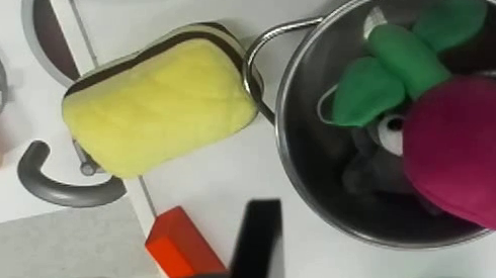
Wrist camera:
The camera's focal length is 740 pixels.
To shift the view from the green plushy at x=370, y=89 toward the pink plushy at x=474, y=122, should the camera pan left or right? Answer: right
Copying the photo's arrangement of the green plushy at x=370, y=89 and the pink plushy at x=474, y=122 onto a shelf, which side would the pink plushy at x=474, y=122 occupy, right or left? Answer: right
